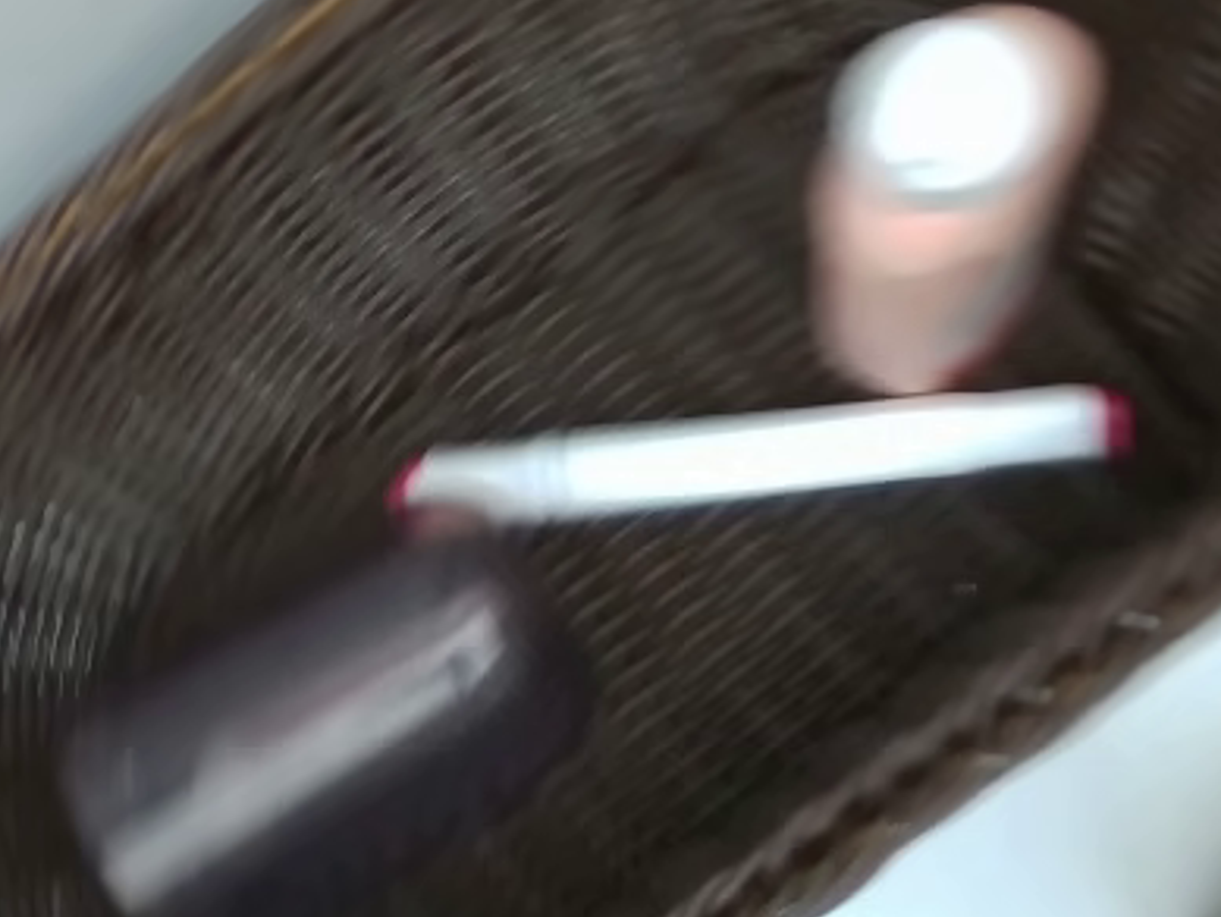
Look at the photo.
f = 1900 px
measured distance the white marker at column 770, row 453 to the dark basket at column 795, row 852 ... 0.11 m
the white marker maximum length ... 0.16 m
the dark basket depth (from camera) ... 0.32 m
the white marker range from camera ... 0.40 m
